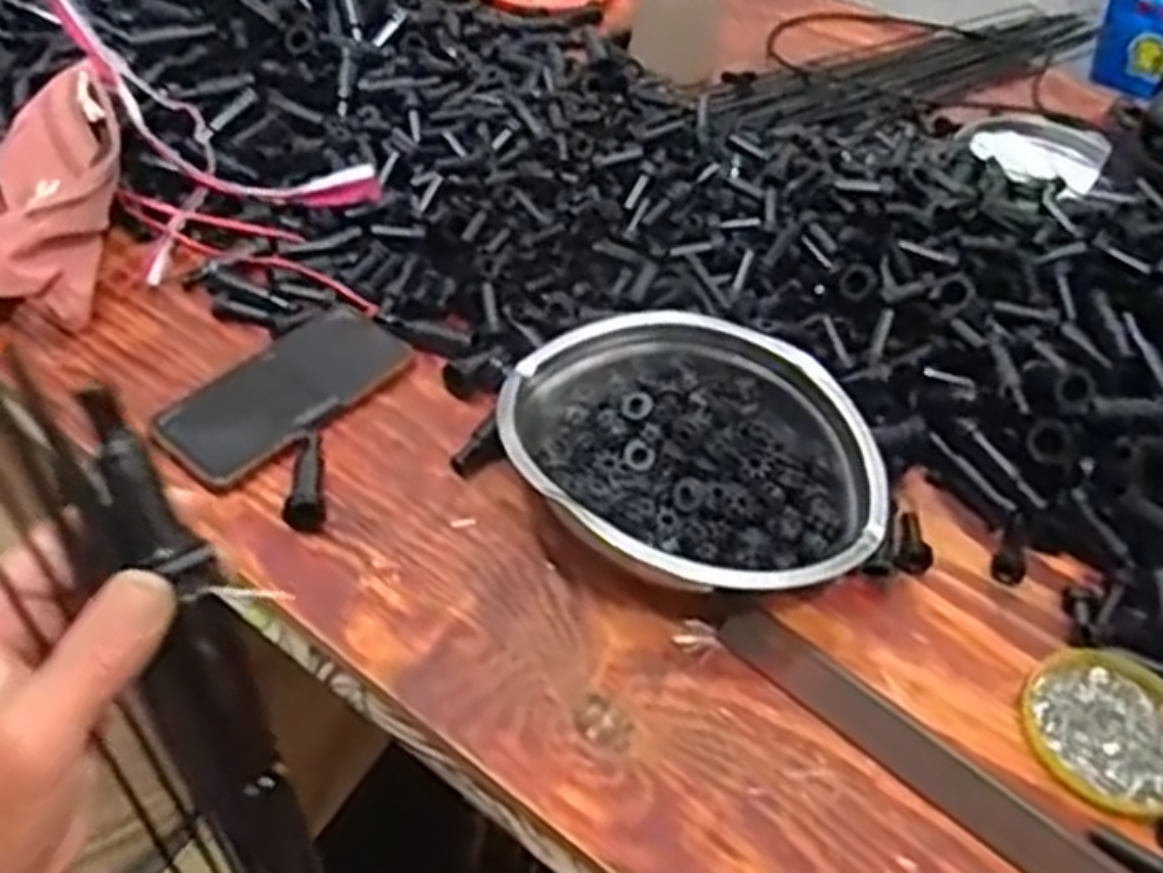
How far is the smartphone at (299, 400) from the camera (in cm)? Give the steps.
Edges: (178, 464), (384, 328)
Actual size parallel to the image plane ≈ 15.7 cm
Size in pixels = √((384 − 178)² + (464 − 328)²) = 247 px
Focal length ≈ 1130 px
Distance = focal length × actual size / size in pixels = 1130 × 15.7 / 247 = 71.8 cm
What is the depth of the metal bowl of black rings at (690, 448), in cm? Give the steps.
Edges: (505, 453), (881, 453)
Actual size parallel to the image plane ≈ 21.6 cm
Size in pixels = 881 − 505 = 376 px
Distance = focal length × actual size / size in pixels = 1130 × 21.6 / 376 = 64.9 cm
